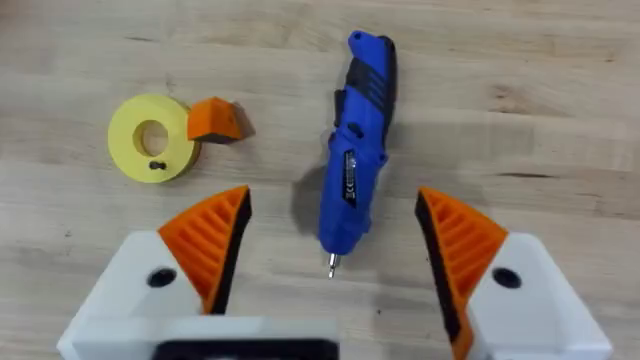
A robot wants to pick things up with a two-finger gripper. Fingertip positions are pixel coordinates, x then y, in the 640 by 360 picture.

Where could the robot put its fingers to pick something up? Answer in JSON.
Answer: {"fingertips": [[318, 140], [399, 150]]}

